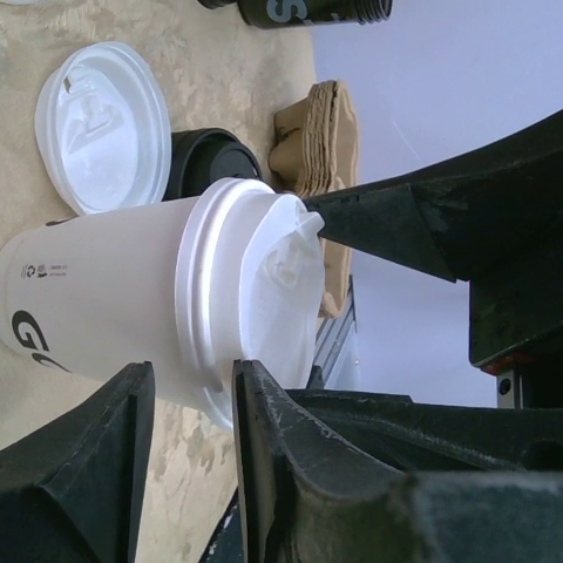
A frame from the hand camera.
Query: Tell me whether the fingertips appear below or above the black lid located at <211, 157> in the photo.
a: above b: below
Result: b
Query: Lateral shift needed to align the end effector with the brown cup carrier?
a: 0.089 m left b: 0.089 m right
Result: b
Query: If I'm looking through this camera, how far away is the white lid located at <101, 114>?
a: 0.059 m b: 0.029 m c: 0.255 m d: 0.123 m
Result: c
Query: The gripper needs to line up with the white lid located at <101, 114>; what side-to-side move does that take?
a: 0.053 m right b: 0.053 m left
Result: b
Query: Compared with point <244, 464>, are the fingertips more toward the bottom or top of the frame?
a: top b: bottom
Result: a
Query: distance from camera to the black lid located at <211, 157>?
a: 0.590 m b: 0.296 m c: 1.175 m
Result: b
